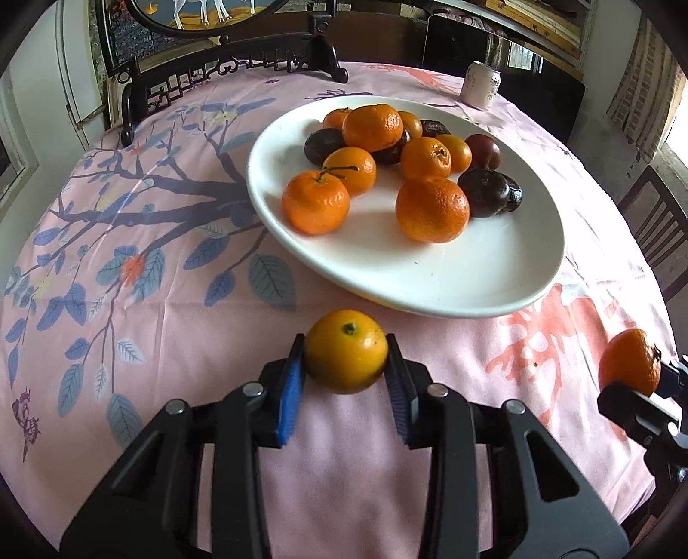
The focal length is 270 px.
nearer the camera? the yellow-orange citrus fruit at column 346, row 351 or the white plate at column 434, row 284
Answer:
the yellow-orange citrus fruit
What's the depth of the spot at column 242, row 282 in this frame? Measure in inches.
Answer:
5.8 inches
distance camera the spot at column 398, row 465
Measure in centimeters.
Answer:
10.0 centimeters
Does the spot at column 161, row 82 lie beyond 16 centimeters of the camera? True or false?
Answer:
true
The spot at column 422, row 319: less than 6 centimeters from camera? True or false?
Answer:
false
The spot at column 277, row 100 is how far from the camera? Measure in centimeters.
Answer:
29.5 centimeters
